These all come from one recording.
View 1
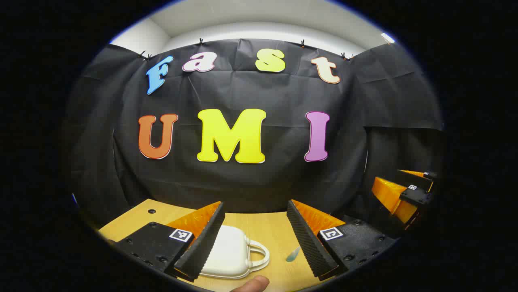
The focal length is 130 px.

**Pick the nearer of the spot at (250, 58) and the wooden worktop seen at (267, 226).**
the wooden worktop seen at (267, 226)

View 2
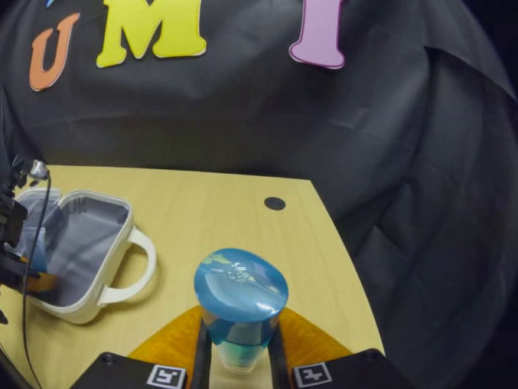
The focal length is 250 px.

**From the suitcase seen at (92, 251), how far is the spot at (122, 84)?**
21 inches

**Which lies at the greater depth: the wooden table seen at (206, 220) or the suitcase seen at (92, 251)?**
the wooden table

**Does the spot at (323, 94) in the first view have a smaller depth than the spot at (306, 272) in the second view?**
no

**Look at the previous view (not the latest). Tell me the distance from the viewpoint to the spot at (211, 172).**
22 inches

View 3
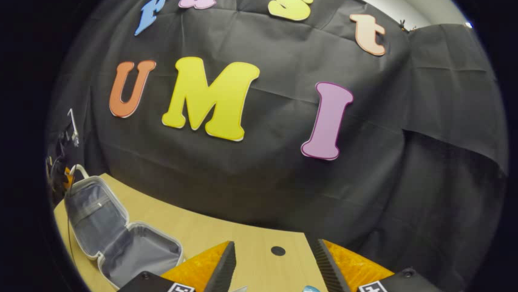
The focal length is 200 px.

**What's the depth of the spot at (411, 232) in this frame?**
25 inches

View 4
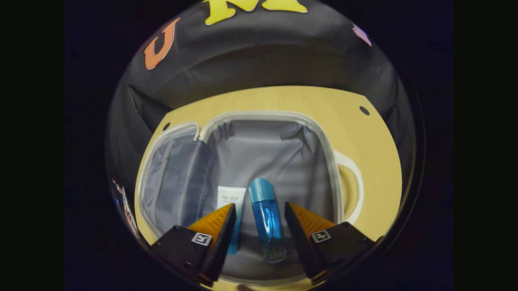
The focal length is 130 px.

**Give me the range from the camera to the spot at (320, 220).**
4 inches

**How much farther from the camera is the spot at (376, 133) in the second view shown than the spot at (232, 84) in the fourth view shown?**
9 inches

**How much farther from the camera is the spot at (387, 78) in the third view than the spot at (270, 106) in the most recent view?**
13 inches

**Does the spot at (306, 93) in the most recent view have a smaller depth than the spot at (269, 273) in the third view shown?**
yes

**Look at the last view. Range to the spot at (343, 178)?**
9 inches

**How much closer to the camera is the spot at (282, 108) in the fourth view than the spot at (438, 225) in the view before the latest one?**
6 inches

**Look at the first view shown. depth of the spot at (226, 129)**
22 inches

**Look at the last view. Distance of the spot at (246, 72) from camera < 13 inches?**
no

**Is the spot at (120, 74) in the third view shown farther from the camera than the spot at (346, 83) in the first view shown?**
yes

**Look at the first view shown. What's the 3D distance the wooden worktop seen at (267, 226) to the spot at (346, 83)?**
40 inches

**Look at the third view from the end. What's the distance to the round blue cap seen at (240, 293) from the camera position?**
3 inches

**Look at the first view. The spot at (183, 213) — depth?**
20 inches

